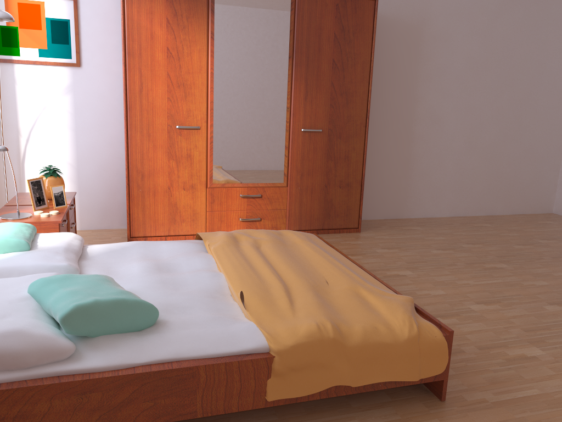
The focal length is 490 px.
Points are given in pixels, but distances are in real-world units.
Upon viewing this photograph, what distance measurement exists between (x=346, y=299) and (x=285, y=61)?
7.96ft

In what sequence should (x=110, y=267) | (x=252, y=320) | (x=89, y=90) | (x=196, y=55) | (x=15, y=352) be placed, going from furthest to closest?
1. (x=89, y=90)
2. (x=196, y=55)
3. (x=110, y=267)
4. (x=252, y=320)
5. (x=15, y=352)

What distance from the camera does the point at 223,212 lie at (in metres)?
4.00

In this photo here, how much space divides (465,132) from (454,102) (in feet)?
1.14

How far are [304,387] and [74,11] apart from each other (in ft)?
11.2

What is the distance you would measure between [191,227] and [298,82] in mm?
1458

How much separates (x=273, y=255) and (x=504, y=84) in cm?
383

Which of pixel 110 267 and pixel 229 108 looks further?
pixel 229 108

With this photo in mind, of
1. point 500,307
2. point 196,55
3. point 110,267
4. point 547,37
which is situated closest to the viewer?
point 110,267

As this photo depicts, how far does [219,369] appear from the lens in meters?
1.57

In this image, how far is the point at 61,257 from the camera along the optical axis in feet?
7.17

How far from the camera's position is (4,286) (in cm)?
186

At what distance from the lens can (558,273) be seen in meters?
3.49

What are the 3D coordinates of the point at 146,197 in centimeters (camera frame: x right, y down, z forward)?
(-104, -10, 378)

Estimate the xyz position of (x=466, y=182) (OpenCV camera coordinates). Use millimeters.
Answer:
(1980, -302, 5202)

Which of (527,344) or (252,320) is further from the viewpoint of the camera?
(527,344)

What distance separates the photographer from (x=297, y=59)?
390 cm

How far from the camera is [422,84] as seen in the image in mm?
4796

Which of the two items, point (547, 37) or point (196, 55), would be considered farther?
point (547, 37)

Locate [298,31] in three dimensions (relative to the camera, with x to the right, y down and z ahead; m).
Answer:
(0.14, -1.42, 3.86)

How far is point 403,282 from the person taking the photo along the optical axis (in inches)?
125

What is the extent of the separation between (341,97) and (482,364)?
8.33ft

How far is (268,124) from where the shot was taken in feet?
12.9
